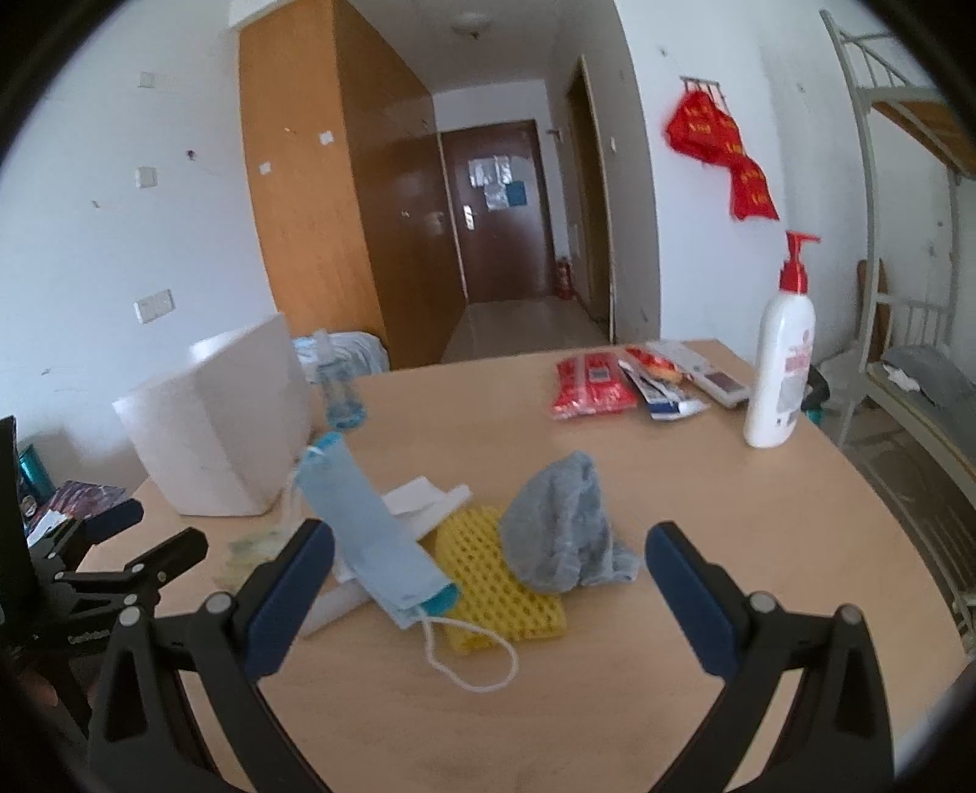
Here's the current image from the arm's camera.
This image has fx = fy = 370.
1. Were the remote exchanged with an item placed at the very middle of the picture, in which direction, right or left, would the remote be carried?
left
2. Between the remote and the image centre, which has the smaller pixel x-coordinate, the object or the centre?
the centre
